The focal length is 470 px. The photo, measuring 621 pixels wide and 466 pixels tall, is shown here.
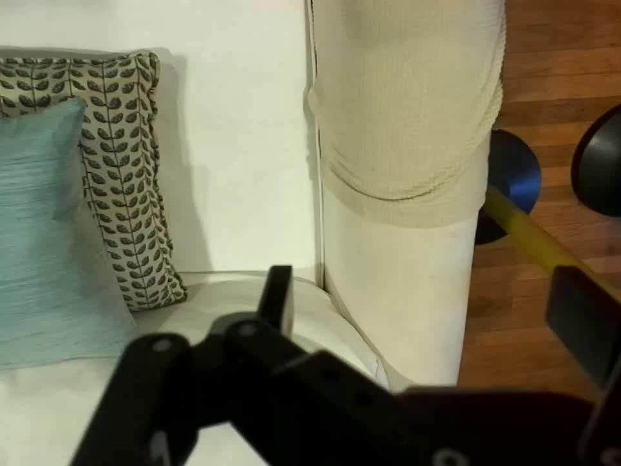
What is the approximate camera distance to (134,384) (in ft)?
0.318

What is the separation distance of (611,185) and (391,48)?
3.848 ft

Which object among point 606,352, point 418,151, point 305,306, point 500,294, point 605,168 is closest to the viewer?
point 606,352

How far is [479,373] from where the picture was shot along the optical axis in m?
1.733

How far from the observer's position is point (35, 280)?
0.595 meters

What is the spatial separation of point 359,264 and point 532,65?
0.916 metres

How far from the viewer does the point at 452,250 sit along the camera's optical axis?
73.2 centimetres

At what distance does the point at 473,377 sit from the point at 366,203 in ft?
4.210

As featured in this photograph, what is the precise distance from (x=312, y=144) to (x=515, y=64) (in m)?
0.809

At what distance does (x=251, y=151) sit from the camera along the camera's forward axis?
81.8cm

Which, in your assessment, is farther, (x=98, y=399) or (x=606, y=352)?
(x=98, y=399)

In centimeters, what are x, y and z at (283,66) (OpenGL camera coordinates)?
(-4.2, 26.6, -76.1)

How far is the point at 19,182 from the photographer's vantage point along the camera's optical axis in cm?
54.9

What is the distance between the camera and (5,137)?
548 millimetres

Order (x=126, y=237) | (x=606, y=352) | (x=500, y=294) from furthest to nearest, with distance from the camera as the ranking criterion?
1. (x=500, y=294)
2. (x=126, y=237)
3. (x=606, y=352)

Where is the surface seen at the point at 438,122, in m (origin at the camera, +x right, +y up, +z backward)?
(0.172, 0.149, -0.633)

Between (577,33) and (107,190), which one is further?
(577,33)

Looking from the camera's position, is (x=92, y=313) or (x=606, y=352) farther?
(x=92, y=313)

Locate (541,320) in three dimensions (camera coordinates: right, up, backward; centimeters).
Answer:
(81.4, -30.9, -164.1)

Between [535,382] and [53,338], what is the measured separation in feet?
5.544

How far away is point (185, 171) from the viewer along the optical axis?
82.3cm

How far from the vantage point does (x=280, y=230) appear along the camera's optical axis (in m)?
0.891

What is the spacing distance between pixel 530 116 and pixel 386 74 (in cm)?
93.5
